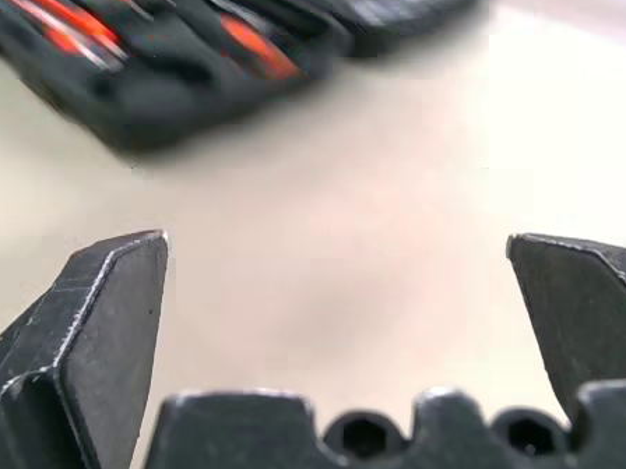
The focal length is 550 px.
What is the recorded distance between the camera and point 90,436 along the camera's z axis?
64 mm

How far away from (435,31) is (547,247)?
26.0 cm

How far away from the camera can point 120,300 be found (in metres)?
0.078

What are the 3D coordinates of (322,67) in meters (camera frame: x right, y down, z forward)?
(0.005, -0.082, 0.272)

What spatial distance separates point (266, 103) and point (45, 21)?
0.132 meters

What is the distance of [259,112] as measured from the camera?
26.1 cm

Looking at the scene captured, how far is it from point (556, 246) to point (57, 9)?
299 mm

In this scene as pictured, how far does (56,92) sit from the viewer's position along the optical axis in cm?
25.7

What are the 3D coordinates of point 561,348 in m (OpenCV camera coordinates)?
(0.040, 0.018, 0.090)

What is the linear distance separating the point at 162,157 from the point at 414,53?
16.3cm

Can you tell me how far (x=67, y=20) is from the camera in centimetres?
29.0

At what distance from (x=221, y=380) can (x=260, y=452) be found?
116 mm

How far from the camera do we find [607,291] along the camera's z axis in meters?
0.076

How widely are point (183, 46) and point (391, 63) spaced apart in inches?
4.46

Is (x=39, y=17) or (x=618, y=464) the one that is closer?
(x=618, y=464)

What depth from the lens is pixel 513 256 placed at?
0.107 metres

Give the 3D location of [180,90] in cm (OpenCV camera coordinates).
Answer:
(-6.1, -6.7, 25.4)

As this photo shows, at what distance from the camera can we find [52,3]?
29.9 cm

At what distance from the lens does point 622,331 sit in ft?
0.239

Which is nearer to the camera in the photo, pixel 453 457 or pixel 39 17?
pixel 453 457
